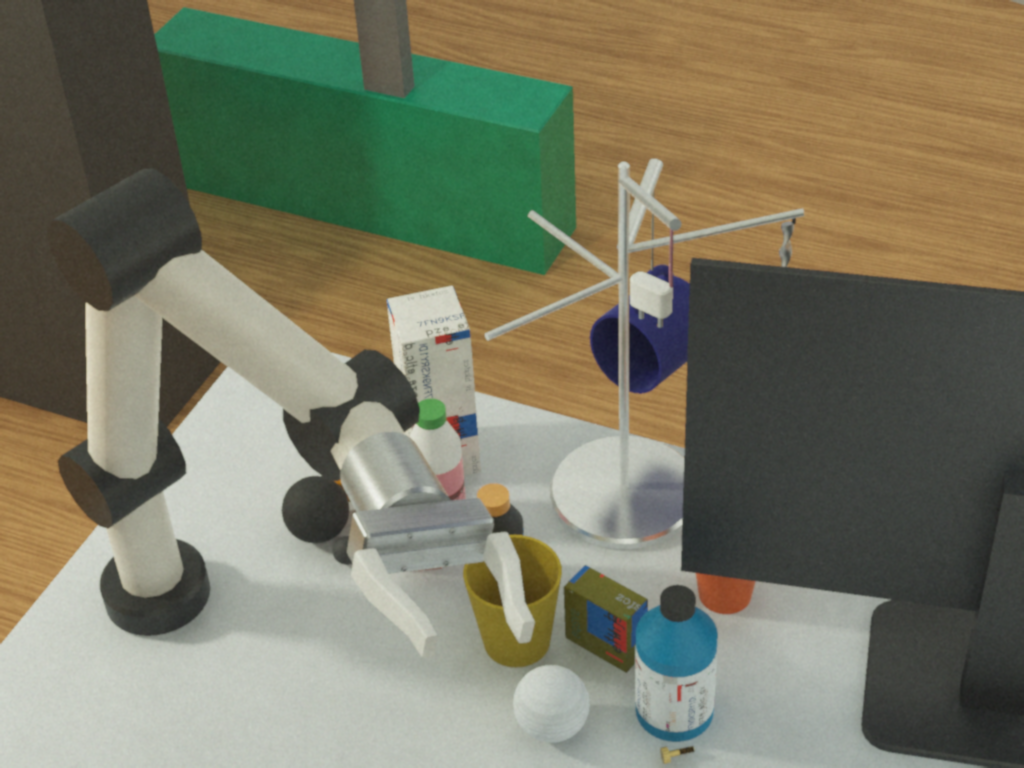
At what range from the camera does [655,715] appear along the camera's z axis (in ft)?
5.008

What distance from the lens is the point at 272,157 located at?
3627 millimetres

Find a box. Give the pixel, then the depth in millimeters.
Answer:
[438,360], 1684 millimeters

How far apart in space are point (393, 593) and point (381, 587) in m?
0.011

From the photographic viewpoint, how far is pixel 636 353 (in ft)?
5.757

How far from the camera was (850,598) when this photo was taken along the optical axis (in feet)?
5.428

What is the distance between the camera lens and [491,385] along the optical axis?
3.296 m

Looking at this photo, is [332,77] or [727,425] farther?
[332,77]

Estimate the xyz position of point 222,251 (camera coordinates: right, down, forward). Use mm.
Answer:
(-600, -274, 3635)

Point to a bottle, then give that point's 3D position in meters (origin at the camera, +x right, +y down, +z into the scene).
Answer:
(675, 667), at (0.137, 0.238, 1.473)

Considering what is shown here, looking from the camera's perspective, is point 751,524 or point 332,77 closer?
point 751,524

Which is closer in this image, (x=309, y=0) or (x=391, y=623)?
(x=391, y=623)

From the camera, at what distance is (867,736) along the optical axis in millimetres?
1529

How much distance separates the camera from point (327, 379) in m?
1.396

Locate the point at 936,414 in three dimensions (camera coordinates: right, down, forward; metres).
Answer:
(0.329, 0.024, 1.359)

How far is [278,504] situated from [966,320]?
0.769 meters

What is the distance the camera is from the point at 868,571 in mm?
1494

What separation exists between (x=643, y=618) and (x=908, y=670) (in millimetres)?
260

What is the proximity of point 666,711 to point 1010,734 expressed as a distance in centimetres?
30.0
